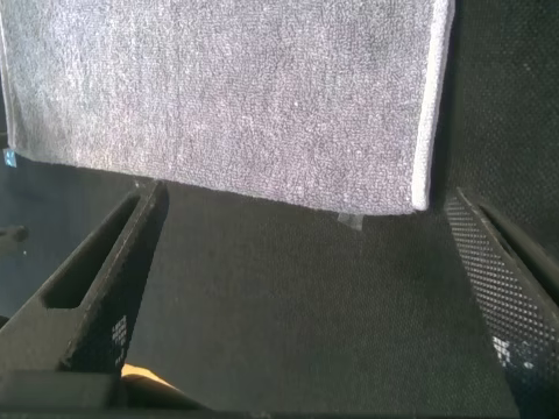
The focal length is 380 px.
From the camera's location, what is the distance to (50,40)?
0.895 feet

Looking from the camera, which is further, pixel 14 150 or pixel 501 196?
pixel 14 150

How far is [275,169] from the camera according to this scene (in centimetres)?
20.9

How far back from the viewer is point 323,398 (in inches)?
9.34

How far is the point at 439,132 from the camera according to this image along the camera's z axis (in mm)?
175

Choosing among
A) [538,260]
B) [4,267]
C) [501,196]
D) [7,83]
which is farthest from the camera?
[4,267]

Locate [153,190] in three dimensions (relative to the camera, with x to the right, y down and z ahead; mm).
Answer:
(-39, -6, 116)

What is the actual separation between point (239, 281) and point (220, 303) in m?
0.026

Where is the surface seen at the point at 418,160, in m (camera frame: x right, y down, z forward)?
(0.064, -0.023, 0.174)

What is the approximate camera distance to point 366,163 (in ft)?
0.610

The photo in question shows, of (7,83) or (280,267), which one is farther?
(7,83)

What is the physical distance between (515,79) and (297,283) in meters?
0.149

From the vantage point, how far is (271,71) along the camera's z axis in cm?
19.9

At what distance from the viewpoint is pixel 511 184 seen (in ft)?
0.544

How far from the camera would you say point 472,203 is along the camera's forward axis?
0.367 feet

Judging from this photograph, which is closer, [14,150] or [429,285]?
[429,285]

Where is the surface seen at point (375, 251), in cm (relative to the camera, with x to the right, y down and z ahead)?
(5.1, 2.3, 20.2)

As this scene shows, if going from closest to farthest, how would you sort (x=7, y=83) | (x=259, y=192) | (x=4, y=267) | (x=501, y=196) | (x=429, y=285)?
(x=501, y=196), (x=429, y=285), (x=259, y=192), (x=7, y=83), (x=4, y=267)

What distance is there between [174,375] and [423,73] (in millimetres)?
277

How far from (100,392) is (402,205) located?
153 mm

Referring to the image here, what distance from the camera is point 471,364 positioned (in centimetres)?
19.0

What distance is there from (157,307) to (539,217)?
254 millimetres

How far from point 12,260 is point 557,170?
1.483 feet
